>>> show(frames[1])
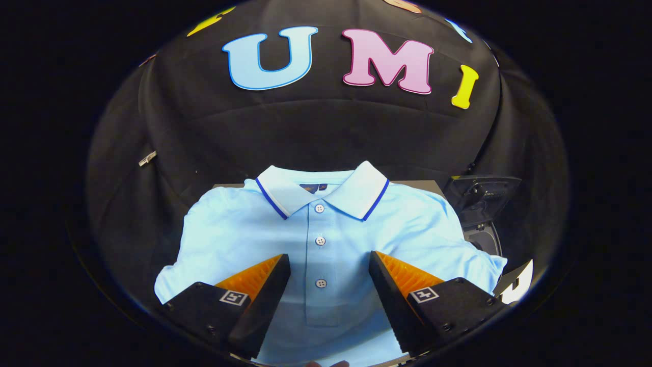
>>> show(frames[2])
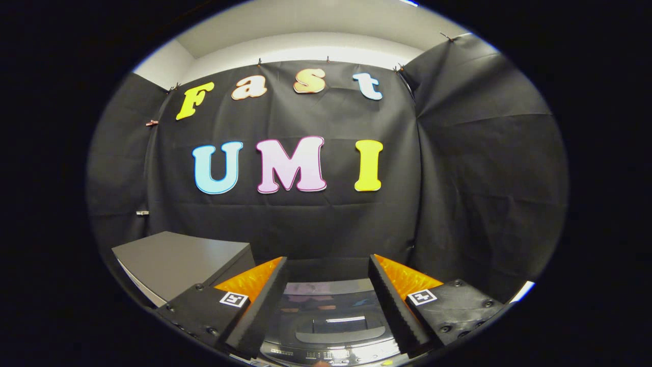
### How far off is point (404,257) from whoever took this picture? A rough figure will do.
918mm.

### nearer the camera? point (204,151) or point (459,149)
Point (459,149).

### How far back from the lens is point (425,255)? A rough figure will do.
807mm.

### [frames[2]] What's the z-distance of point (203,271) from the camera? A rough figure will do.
205mm.

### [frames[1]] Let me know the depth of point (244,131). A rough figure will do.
557mm.

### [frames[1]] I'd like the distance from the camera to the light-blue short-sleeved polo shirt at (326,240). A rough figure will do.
152mm.

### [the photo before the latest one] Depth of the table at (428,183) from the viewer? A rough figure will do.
245mm.

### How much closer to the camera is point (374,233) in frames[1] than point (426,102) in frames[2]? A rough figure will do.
600mm.

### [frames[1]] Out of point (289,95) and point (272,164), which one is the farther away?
Point (272,164).

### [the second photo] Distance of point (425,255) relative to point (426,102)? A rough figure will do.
1067mm.

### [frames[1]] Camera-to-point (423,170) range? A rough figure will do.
795mm.

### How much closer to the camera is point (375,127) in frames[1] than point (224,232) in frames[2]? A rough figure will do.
166mm.

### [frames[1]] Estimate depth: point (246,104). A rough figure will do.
472mm.

